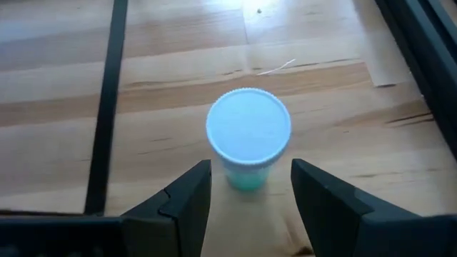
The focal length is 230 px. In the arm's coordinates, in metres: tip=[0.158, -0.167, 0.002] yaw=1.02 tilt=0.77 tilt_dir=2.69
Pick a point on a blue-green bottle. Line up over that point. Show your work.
Blue-green bottle: at (248, 135)
Spot straight below the gripper: (255, 168)
Offset right in the picture ≈ -0.002 m
Offset up in the picture ≈ 0.003 m
Picture right, in the arm's axes = (cos(yaw), sin(yaw)) = (cos(1.02), sin(1.02)) = (0.523, 0.852)
Picture up, in the arm's axes = (-sin(yaw), cos(yaw)) = (-0.852, 0.523)
Move = offset right × picture right + offset up × picture up = -0.002 × (0.523, 0.852) + 0.003 × (-0.852, 0.523) = (-0.004, 0.000) m
New position = tip + move = (0.158, -0.167) + (-0.004, 0.000) = (0.154, -0.167) m
Distance to move = √((-0.004)² + 0.000²) = 0.004 m
Lined up to begin with (within 0.02 m)? 0.004 < 0.02, so yes
